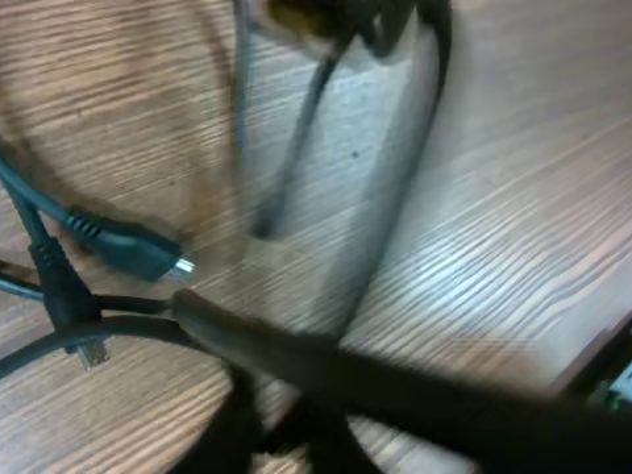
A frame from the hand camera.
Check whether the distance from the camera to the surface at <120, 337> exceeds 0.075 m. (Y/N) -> Y
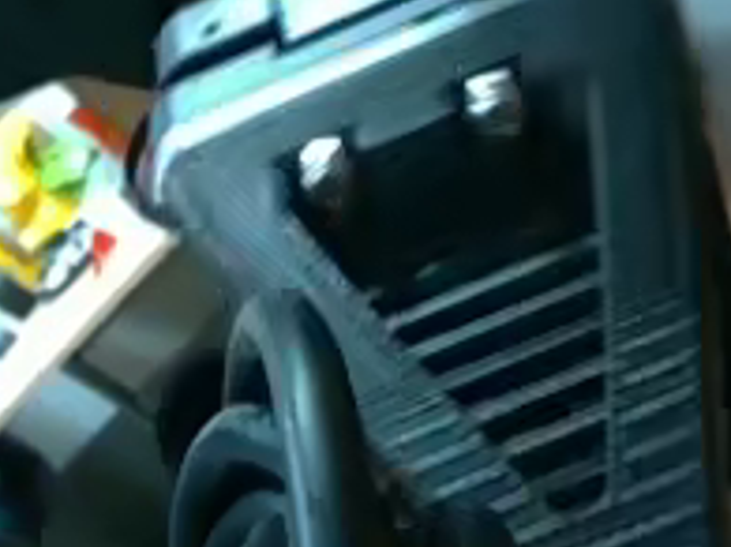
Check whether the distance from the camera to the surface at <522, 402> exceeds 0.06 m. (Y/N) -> Y
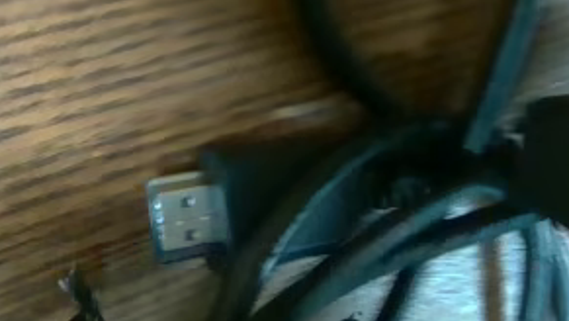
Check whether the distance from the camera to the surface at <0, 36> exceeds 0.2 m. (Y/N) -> N
